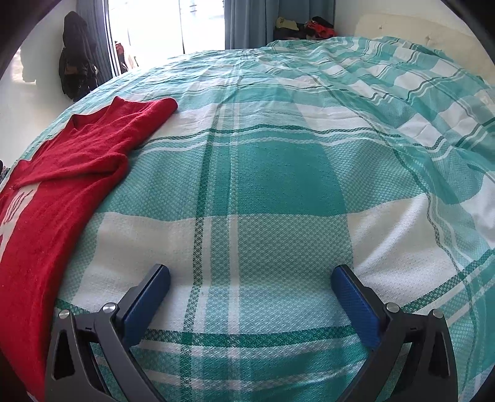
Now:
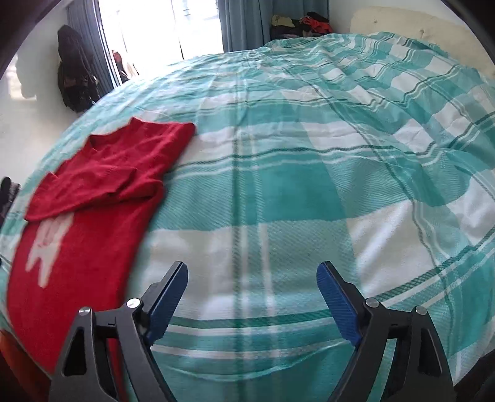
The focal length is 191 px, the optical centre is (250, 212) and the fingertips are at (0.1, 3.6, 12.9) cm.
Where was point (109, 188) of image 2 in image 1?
[74, 162]
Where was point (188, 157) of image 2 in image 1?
[161, 132]
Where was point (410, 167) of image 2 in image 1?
[421, 157]
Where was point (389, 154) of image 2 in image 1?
[397, 142]
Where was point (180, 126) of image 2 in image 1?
[159, 100]
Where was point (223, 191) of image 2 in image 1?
[190, 170]
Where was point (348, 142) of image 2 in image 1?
[350, 124]
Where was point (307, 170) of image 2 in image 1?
[299, 150]
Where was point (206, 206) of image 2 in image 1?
[167, 189]
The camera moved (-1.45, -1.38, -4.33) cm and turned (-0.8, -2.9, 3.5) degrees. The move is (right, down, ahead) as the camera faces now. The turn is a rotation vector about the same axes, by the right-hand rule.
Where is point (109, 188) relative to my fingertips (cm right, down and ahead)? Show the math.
Match in image 1: (74, 162)
Lens distortion: too large to triangulate
Depth ~ 19.6 cm
Right of the camera ~ -18.2 cm
Down from the camera ~ -3.2 cm
Offset = (right, down, depth) - fingertips = (-18.2, -3.2, 19.6) - (0.1, 3.6, 12.9) = (-18.3, -6.8, 6.7) cm
Is that point where the fingertips would close? no
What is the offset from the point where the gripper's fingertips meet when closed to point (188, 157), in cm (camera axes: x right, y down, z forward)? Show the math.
Match in image 1: (161, 132)
Lens distortion: too large to triangulate
Depth ~ 22.8 cm
Right of the camera ~ -7.9 cm
Down from the camera ~ -7.1 cm
Offset = (right, down, depth) - fingertips = (-7.9, -7.1, 22.8) - (0.1, 3.6, 12.9) = (-8.0, -10.7, 9.9) cm
Is that point where the fingertips would close? no
